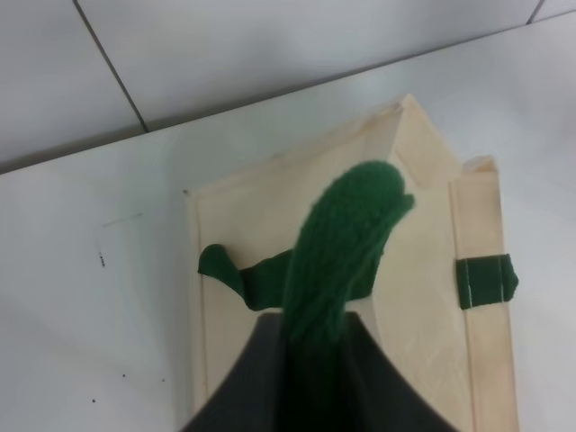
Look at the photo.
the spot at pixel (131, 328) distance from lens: 468 mm
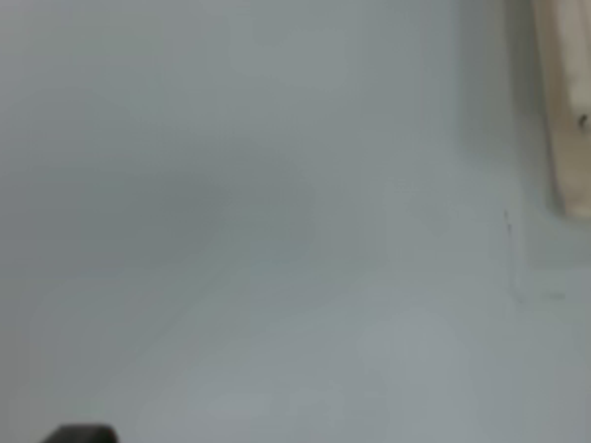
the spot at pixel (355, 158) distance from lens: 414 mm
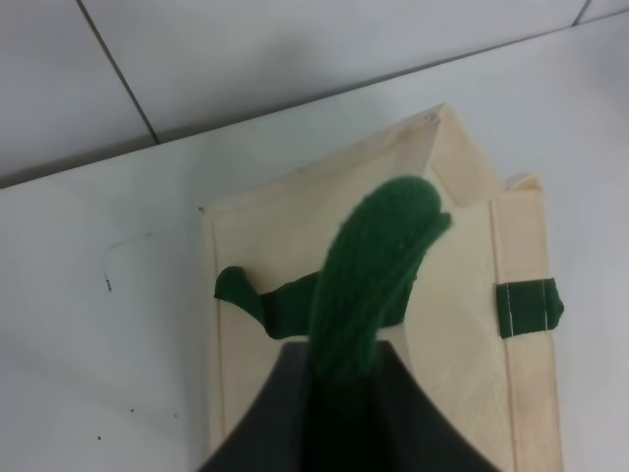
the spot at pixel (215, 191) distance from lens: 501 mm
